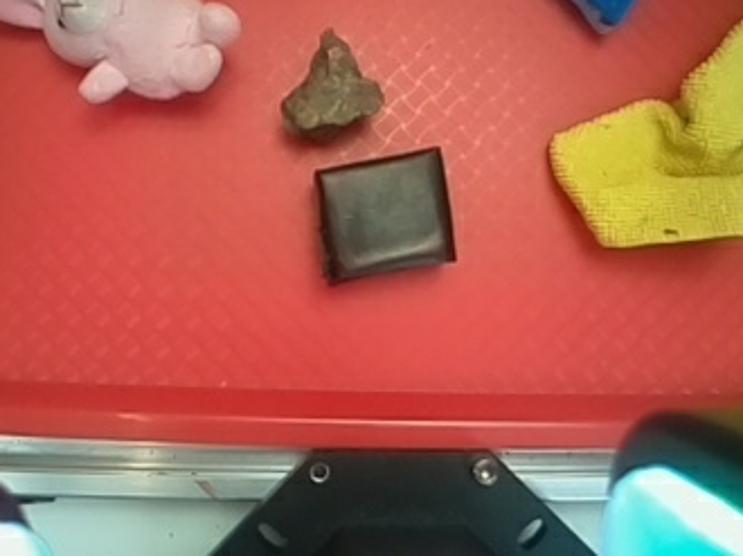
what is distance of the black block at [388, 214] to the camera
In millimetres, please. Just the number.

264

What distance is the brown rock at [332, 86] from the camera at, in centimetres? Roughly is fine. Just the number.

27

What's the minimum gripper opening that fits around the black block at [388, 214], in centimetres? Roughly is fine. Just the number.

5

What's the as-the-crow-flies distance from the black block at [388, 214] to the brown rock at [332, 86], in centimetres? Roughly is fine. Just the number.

5

